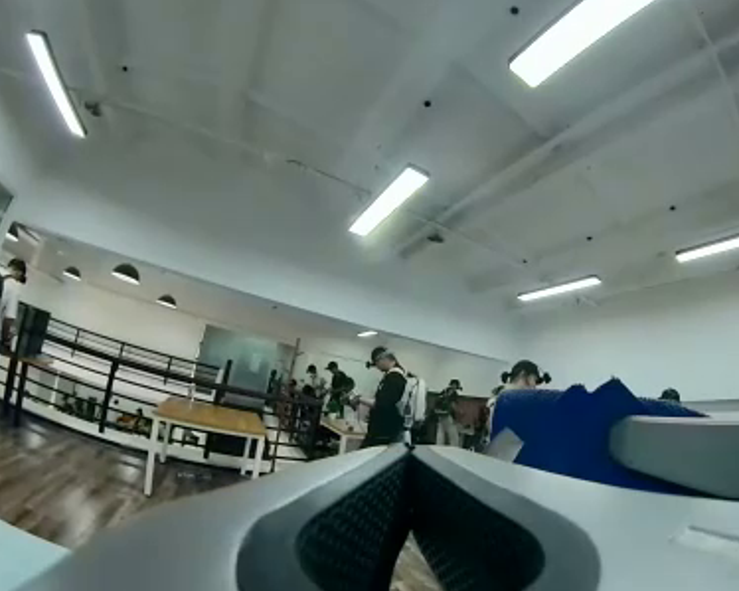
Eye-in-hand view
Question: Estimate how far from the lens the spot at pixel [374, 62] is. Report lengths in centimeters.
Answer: Roughly 208.4 cm.

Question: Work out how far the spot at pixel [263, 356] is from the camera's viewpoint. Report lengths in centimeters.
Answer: That's 632.9 cm.

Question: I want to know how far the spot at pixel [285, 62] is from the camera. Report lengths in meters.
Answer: Somewhere near 2.209 m.

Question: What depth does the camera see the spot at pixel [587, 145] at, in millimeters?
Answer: 1987 mm, roughly.

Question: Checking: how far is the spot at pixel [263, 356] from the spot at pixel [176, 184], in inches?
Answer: ~155.3 in

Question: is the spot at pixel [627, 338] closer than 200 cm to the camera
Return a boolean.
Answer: false

